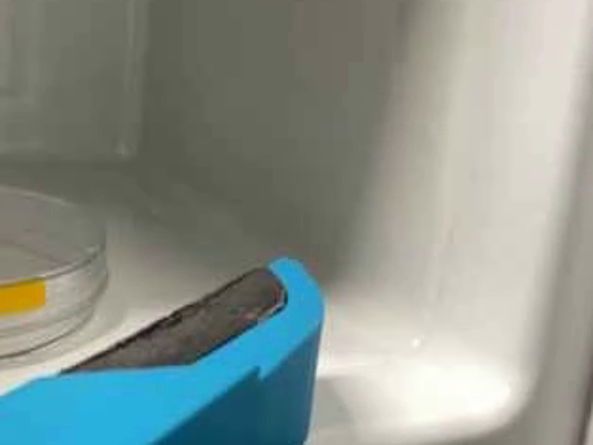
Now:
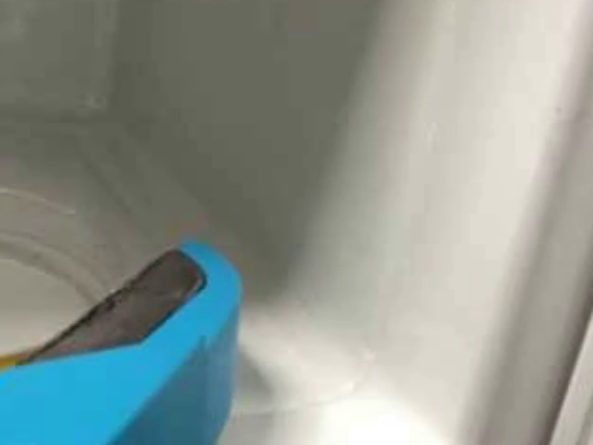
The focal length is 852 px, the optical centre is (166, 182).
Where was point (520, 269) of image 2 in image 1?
[558, 219]
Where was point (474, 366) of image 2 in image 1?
[525, 310]
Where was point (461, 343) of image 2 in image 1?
[511, 291]
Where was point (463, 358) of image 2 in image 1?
[514, 305]
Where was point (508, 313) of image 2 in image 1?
[551, 258]
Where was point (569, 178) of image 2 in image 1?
out of view
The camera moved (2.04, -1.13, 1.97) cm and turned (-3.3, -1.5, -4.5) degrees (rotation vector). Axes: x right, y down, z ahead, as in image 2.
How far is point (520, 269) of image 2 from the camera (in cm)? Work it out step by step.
In image 1: (558, 219)
Lens distortion: small
Without the rotation = (558, 219) rotated by (3.3, 1.5, 4.5) degrees = (582, 202)
Disparity in y = 202 - 269 = -67 px
Pixels from centre = 202 - 182 = 20 px
Depth = (focal length · move down - pixels from centre · move ahead) / disparity = (852 · (-1.13) - 20 · 1.97) / (-67) = (-962.76 - 39.4) / (-67) = -1002.16 / (-67) = 15.0 cm
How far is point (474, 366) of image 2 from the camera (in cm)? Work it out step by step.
In image 1: (525, 310)
Lens distortion: small
Without the rotation = (525, 310) rotated by (3.3, 1.5, 4.5) degrees = (539, 290)
Disparity in y = 290 - 366 = -76 px
Pixels from centre = 290 - 182 = 108 px
Depth = (focal length · move down - pixels from centre · move ahead) / disparity = (852 · (-1.13) - 108 · 1.97) / (-76) = (-962.76 - 212.76) / (-76) = -1175.52 / (-76) = 15.5 cm
